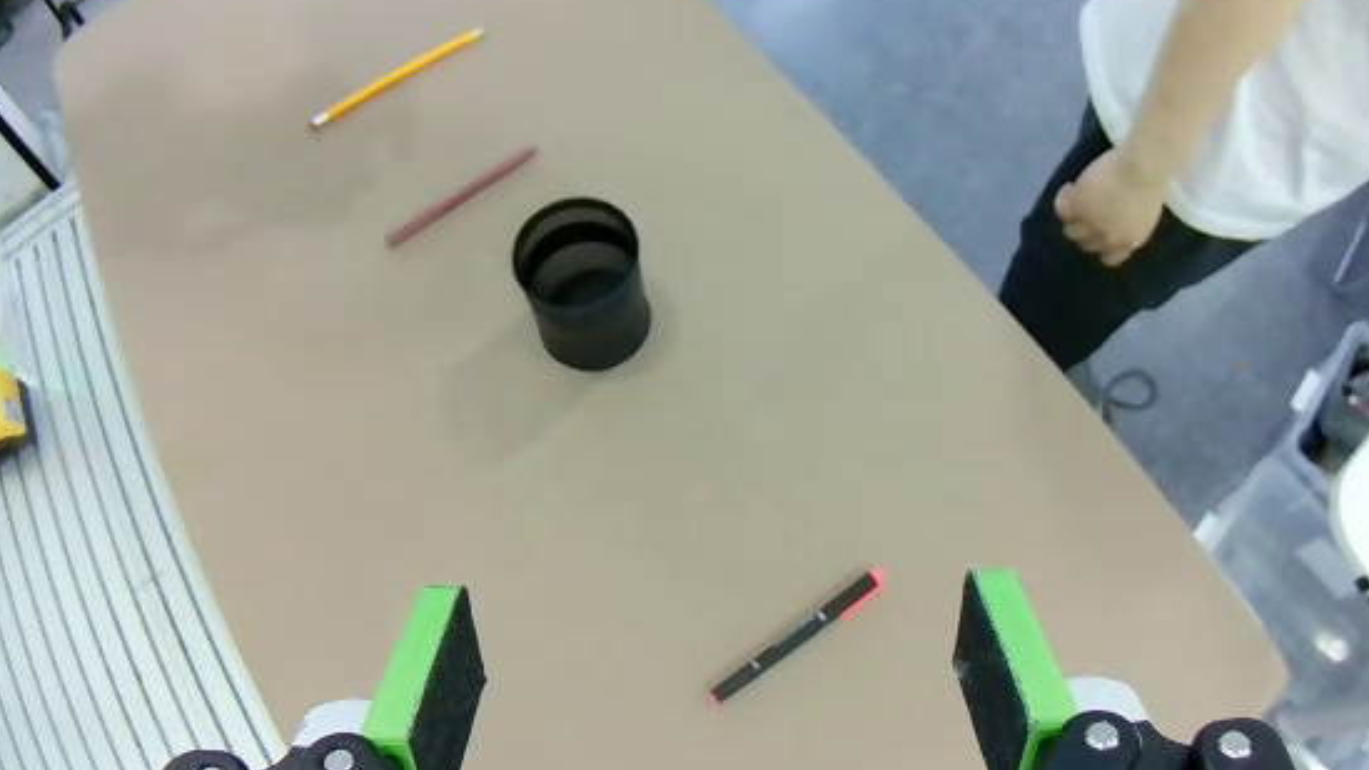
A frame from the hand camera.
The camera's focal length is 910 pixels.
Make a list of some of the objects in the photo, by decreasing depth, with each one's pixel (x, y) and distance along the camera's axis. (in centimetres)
- black cup: [574, 262], 61.4 cm
- black marker pen: [869, 584], 56.2 cm

